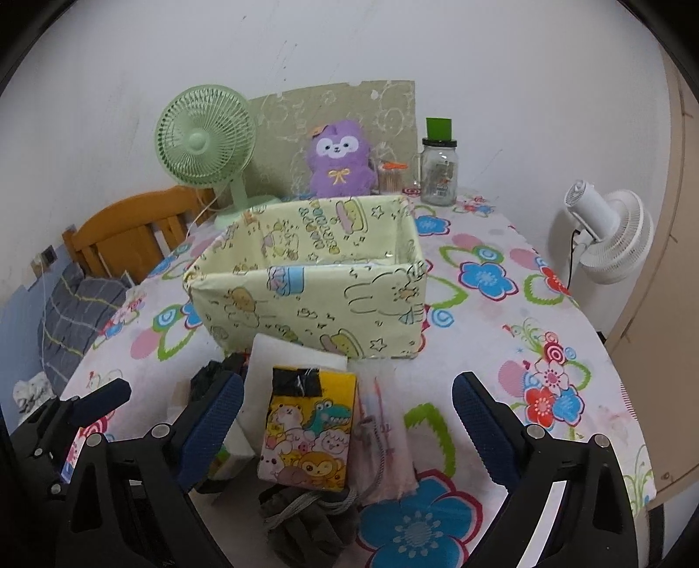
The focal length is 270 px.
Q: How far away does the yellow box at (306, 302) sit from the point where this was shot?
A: Close to 19.5 centimeters.
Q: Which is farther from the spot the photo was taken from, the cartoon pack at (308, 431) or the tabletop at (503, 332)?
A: I think the tabletop.
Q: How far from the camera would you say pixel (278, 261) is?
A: It's about 34.6 centimeters away.
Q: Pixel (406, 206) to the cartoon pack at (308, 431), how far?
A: About 22.2 centimeters.
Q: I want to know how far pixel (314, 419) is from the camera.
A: 14.3 centimeters, roughly.
